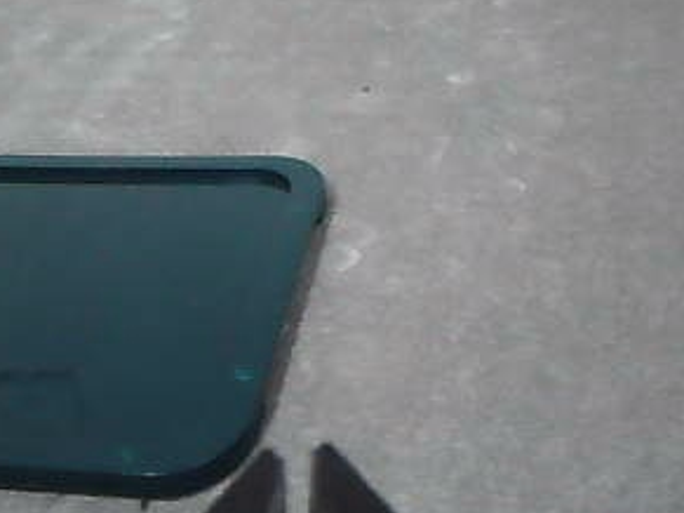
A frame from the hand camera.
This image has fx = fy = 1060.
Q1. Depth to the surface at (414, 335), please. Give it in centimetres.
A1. 32.5 cm

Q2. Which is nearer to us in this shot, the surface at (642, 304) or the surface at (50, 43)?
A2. the surface at (642, 304)

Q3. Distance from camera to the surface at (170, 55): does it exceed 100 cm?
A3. no

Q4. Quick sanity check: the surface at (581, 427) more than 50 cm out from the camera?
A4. no

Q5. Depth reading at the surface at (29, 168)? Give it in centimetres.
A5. 41.5 cm

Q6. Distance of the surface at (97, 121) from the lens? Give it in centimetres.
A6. 45.4 cm

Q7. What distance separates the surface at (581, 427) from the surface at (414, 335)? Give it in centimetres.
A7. 5.9 cm

